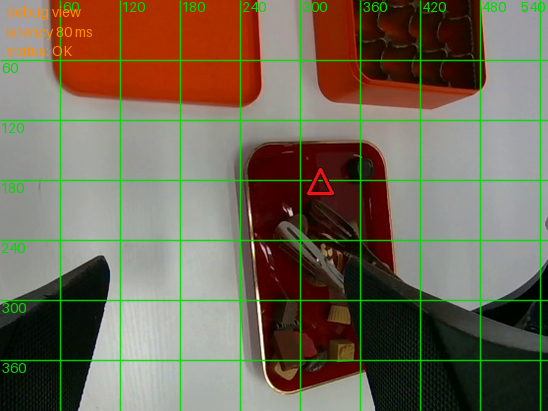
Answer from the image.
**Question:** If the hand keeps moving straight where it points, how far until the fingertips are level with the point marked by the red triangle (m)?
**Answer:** 0.207 metres

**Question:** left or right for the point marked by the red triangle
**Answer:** right

